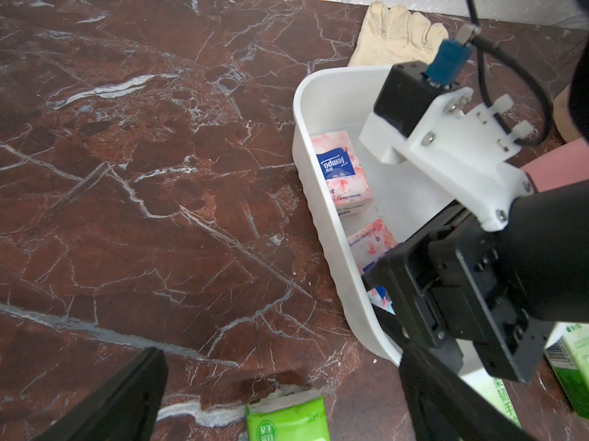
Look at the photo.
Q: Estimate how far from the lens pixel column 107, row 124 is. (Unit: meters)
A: 0.234 m
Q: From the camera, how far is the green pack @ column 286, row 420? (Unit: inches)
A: 6.0 in
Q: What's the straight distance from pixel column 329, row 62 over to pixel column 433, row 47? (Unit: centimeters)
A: 17.1 cm
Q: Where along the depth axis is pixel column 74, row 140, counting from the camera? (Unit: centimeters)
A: 22.0 cm
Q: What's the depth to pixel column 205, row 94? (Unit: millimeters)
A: 272 mm
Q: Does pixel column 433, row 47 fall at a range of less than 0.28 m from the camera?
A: No
